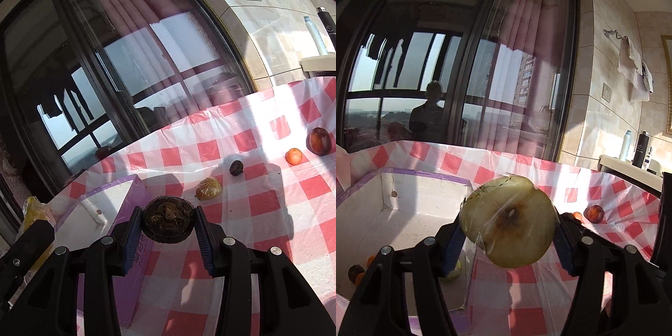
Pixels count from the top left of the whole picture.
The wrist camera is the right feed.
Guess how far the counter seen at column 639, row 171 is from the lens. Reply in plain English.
21.3 inches or so.
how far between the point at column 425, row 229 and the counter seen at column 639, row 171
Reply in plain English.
They're about 33.4 inches apart.
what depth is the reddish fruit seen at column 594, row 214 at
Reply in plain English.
Looks like 18.3 inches.
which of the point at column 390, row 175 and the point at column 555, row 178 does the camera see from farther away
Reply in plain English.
The point at column 555, row 178 is the farther one.
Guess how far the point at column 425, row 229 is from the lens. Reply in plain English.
The depth is 12.6 inches.
